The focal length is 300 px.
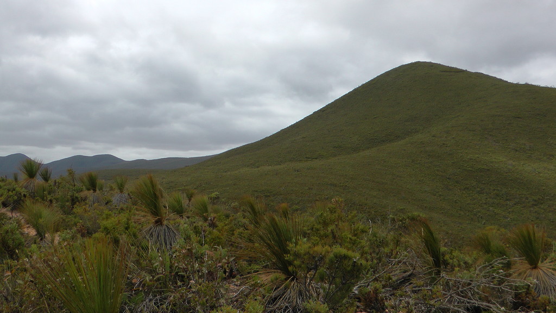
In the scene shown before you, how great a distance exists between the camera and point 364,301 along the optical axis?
2805 millimetres

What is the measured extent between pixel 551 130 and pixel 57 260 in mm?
53512

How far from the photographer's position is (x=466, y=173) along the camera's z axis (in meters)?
31.0

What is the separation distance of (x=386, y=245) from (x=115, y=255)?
326 centimetres

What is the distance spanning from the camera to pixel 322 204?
4965 mm

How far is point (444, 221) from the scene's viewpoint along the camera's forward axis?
822 inches

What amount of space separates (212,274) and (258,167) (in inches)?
1485

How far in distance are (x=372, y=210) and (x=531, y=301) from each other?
1911cm

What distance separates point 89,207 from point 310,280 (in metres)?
7.75

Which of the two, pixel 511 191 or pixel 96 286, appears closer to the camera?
pixel 96 286

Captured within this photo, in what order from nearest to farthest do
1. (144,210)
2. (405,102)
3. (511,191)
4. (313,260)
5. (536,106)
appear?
(313,260) < (144,210) < (511,191) < (536,106) < (405,102)

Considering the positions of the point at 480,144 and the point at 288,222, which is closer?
the point at 288,222

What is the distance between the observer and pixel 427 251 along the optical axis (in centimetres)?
361

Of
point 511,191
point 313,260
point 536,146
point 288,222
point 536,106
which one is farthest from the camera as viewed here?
point 536,106

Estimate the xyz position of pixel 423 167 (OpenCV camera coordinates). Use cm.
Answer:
(1602, 123, 3309)

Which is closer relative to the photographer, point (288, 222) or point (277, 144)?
point (288, 222)

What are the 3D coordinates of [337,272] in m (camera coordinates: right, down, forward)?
(0.49, 0.95, 2.45)

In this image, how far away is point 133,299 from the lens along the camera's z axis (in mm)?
2455

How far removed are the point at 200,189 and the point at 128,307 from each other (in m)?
26.6

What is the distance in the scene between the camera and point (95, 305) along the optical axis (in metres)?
2.00

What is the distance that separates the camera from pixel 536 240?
365 centimetres

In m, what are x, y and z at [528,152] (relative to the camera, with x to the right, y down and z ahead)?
(29.56, -0.48, 35.47)

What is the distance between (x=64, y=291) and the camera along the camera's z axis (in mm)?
2027
